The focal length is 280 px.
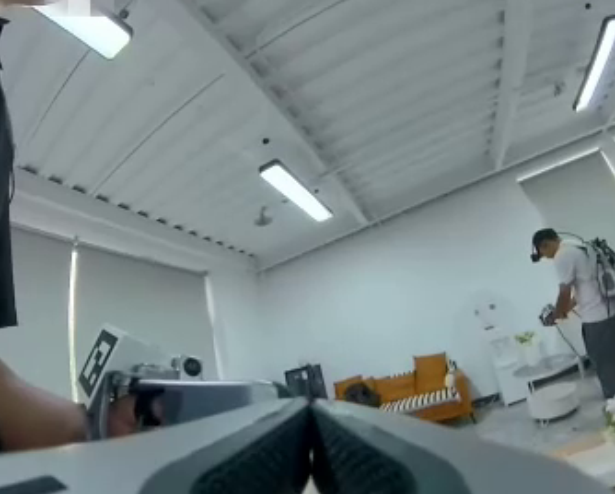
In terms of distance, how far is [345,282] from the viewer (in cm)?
394.7

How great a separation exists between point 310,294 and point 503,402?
2.966 meters

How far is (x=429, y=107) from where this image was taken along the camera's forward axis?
7.707 ft

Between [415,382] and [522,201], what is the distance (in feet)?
9.012

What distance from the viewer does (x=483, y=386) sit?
9.153 ft

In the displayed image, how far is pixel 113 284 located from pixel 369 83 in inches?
117.98

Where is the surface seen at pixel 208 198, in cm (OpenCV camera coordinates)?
(-105.2, -52.7, 288.9)

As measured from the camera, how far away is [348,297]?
152.14 inches

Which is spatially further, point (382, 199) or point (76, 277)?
point (382, 199)

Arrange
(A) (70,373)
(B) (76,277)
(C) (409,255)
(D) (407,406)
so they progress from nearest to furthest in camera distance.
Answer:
(A) (70,373), (B) (76,277), (D) (407,406), (C) (409,255)

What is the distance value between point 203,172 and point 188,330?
1855 mm

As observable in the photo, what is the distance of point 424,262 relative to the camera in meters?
3.515

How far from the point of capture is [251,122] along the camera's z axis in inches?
84.29

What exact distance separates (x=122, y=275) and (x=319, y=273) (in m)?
2.624

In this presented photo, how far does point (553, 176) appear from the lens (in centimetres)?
301.9

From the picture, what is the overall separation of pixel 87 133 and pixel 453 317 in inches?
164.37

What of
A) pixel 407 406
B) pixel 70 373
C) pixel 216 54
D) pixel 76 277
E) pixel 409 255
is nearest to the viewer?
pixel 216 54

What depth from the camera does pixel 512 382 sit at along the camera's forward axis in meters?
2.438

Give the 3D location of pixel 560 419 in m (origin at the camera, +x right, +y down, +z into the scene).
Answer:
(2.121, 1.418, 1.559)

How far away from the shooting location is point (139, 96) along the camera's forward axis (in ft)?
5.401

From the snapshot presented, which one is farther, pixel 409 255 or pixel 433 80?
pixel 409 255

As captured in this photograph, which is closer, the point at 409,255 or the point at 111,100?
the point at 111,100

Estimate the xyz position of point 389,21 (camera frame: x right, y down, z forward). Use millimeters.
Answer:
(530, -1527, 1555)
